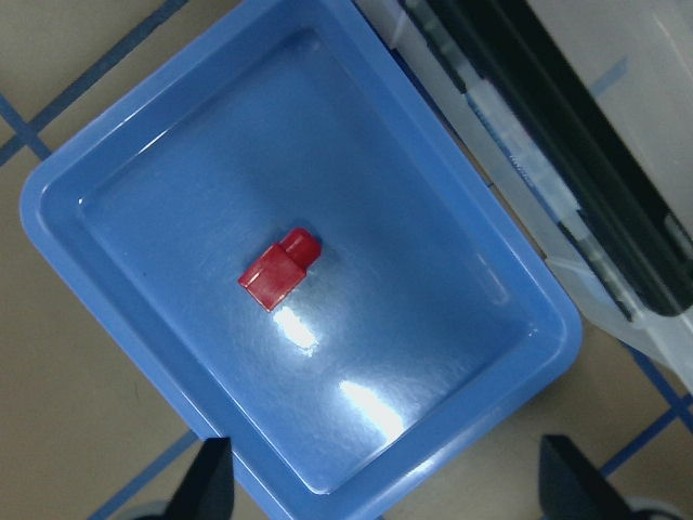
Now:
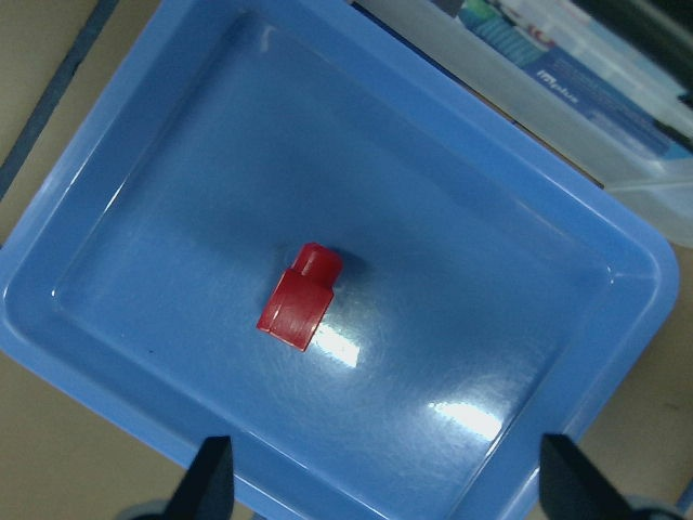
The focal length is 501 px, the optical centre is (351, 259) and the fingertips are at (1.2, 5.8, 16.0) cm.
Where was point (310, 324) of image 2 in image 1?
[280, 292]
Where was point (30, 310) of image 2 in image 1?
[59, 210]
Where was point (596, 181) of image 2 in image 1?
[540, 251]
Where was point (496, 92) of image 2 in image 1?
[483, 158]
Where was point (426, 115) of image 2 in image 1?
[423, 156]
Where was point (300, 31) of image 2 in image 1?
[344, 58]
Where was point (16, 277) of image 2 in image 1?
[57, 180]
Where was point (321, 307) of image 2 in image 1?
[293, 282]
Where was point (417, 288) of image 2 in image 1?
[375, 291]
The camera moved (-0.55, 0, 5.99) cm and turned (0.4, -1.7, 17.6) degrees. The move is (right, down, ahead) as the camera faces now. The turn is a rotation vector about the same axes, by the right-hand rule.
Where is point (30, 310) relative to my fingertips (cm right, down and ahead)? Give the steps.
Same point in image 1: (59, 210)
Lens distortion: small
Corrected for the turn = (59, 210) rotated by (-0.4, 1.7, -17.6) degrees = (78, 301)
Parallax in x = 78 - 30 = 48 px
Pixels from centre = 78 - 351 = -273 px
Depth = (focal length · move right - pixels from centre · move ahead) / parallax = (501 · (-0.55) - (-273) · 5.99) / 48 = (-275.55 - (-1635.27)) / 48 = 1359.72 / 48 = 28.3 cm
Right of the camera = (x - centre x) · depth / focal length = (30 - 351) · 28.3 / 501 = -18.1 cm
Down from the camera = (y - centre y) · depth / focal length = (310 - 259) · 28.3 / 501 = 2.9 cm
Offset = (right, down, depth) - fingertips = (-18.1, 2.9, 28.3) - (1.2, 5.8, 16.0) = (-19.3, -2.9, 12.3) cm
If I closed now, would that point be between the fingertips? no
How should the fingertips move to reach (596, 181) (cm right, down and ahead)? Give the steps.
Same point in image 1: (540, 251)
Lens distortion: small
Corrected for the turn = (540, 251) rotated by (-0.4, 1.7, -17.6) degrees = (546, 195)
Parallax in x = 546 - 596 = -50 px
Pixels from centre = 546 - 351 = 195 px
Depth = (focal length · move right - pixels from centre · move ahead) / parallax = (501 · (-0.55) - 195 · 5.99) / (-50) = (-275.55 - 1168.05) / (-50) = -1443.6 / (-50) = 28.9 cm
Right of the camera = (x - centre x) · depth / focal length = (596 - 351) · 28.9 / 501 = 14.1 cm
Down from the camera = (y - centre y) · depth / focal length = (181 - 259) · 28.9 / 501 = -4.5 cm
Offset = (right, down, depth) - fingertips = (14.1, -4.5, 28.9) - (1.2, 5.8, 16.0) = (12.9, -10.3, 12.9) cm
If I closed now, would that point be between the fingertips? no
